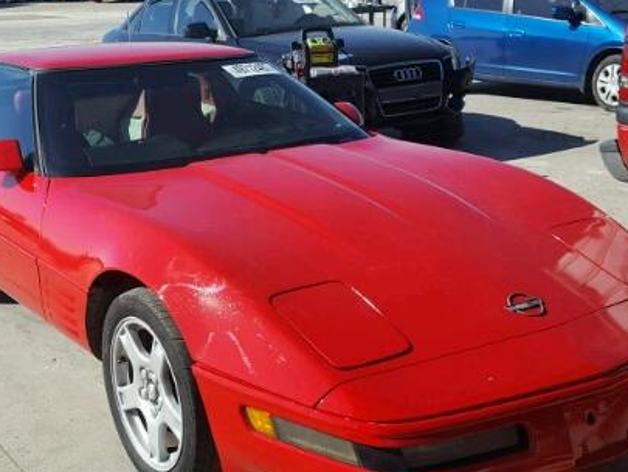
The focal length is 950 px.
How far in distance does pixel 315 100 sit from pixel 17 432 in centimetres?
198

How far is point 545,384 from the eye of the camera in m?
2.55

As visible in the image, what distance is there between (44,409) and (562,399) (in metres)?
2.16

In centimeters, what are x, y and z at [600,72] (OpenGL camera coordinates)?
(303, 173, -1006)

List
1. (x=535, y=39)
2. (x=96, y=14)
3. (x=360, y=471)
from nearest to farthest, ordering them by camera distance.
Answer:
(x=360, y=471) < (x=535, y=39) < (x=96, y=14)

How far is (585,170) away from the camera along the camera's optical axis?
764 cm

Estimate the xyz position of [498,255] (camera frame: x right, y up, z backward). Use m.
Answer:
(0.60, -0.06, -3.10)

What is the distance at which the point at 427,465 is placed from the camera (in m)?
2.49

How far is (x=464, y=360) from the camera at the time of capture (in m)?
2.62

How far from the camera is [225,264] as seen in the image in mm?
2914

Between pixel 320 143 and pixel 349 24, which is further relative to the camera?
pixel 349 24

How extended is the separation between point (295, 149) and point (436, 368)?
1.65 metres

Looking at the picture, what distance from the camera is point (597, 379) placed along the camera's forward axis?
2609 mm

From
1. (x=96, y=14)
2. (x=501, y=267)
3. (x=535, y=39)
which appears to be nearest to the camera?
(x=501, y=267)

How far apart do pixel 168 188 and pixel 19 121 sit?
95 cm

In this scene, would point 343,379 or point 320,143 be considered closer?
point 343,379

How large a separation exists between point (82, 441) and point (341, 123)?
182cm

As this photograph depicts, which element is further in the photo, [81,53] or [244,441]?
[81,53]

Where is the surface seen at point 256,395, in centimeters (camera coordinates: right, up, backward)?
(-16, -44, -262)

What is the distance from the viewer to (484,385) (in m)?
2.53

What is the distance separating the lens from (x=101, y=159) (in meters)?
3.81

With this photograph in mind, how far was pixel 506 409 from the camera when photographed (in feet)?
8.17

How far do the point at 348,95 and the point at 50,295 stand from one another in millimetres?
3975
